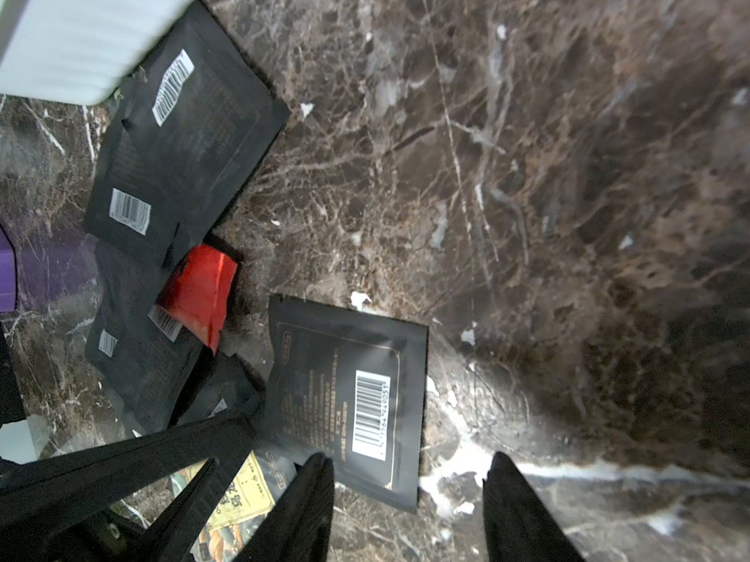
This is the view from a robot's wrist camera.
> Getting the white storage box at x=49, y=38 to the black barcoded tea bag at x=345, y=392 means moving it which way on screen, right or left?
Right
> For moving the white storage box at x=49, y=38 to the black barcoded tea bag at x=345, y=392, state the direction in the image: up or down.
Down
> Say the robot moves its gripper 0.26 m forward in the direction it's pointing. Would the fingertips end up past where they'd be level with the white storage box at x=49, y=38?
Yes
